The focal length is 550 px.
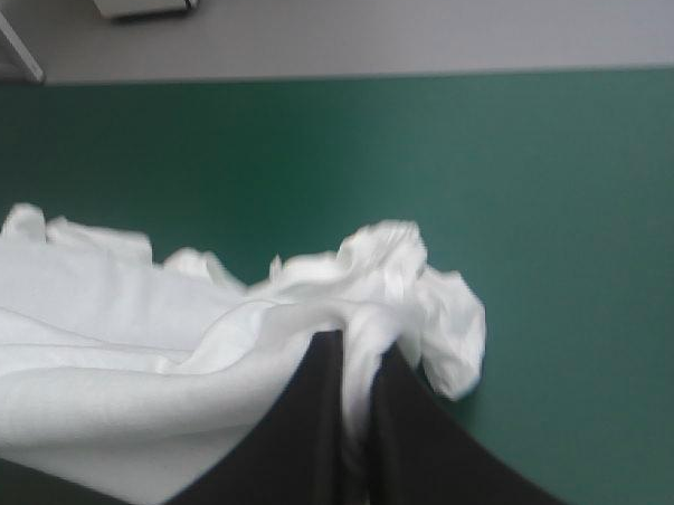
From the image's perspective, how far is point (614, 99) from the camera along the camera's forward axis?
2.220ft

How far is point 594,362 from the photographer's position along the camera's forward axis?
512 mm

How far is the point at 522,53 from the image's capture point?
5.436ft

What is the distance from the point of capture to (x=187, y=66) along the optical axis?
75.06 inches

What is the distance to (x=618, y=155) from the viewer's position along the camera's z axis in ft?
2.067

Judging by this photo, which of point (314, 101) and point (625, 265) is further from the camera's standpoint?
point (314, 101)

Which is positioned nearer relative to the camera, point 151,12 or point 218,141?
point 218,141

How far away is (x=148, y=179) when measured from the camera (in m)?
0.715

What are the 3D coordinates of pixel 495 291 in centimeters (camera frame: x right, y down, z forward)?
(16.1, 3.9, 56.3)

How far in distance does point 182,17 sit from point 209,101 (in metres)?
1.497

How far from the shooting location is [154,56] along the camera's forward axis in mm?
1958

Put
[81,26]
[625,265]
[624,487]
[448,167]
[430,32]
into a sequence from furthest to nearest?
1. [81,26]
2. [430,32]
3. [448,167]
4. [625,265]
5. [624,487]

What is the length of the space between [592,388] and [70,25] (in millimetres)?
2286

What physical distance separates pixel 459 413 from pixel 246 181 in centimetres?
37.2

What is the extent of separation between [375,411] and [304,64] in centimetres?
185.5

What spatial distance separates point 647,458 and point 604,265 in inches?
7.26

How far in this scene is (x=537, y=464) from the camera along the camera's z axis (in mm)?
475

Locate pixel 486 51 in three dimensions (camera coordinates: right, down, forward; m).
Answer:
(0.464, -0.622, 1.687)

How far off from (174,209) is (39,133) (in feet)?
0.916

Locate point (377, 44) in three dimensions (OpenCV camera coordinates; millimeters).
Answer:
(133, -690, 1801)

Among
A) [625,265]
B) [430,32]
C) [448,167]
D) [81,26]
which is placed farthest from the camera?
[81,26]

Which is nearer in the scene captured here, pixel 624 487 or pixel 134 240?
pixel 624 487

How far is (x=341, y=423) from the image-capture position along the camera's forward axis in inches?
3.86
